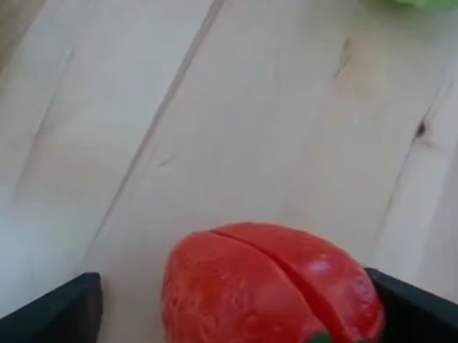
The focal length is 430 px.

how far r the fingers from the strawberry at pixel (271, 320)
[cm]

3

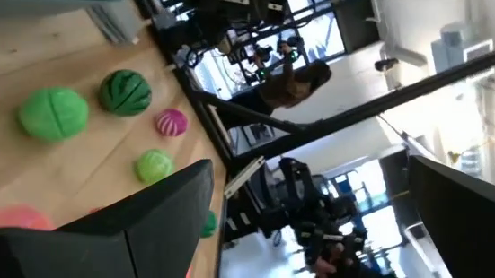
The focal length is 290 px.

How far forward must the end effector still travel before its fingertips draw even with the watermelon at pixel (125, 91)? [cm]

26

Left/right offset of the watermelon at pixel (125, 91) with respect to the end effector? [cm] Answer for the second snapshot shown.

21 to the left

